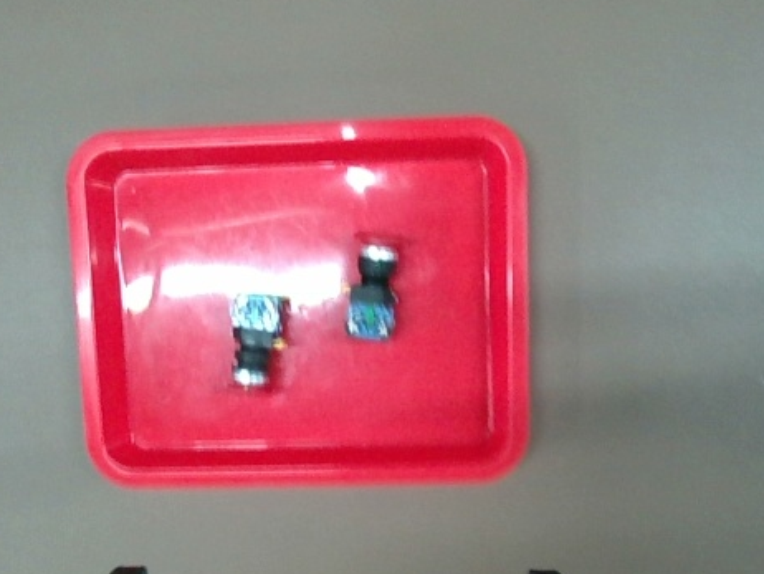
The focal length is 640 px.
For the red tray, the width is 333 millimetres.
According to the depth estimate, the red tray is 493 millimetres from the camera.
